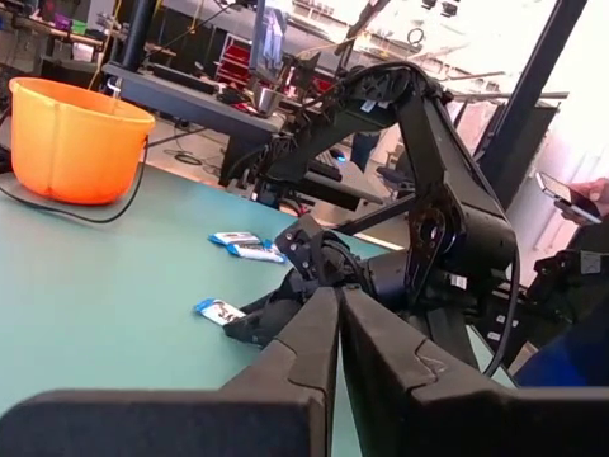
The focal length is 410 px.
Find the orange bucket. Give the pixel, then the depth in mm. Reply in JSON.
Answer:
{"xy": [76, 133], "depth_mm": 504}

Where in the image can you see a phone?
(560, 192)

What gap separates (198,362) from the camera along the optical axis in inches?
14.54

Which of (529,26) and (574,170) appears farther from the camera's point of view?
(529,26)

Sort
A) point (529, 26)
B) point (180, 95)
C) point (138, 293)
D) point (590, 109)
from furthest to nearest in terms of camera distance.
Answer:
1. point (529, 26)
2. point (590, 109)
3. point (180, 95)
4. point (138, 293)

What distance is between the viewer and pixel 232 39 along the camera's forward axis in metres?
4.647

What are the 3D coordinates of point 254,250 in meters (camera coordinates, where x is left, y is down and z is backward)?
(0.078, 0.035, -0.638)

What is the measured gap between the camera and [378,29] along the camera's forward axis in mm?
5091

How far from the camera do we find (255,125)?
1058 mm

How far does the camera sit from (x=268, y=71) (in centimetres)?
149.0

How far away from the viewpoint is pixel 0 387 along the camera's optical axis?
27.6cm

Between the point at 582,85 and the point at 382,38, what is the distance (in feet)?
8.069

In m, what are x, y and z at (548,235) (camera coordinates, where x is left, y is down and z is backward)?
(-2.026, 0.058, -3.403)

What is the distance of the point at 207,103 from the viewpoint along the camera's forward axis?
42.83 inches

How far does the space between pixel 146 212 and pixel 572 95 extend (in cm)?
388.8

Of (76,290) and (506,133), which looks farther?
(506,133)

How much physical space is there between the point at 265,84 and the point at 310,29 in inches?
149.14

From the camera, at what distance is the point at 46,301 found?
371 millimetres

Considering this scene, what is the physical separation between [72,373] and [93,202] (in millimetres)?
326
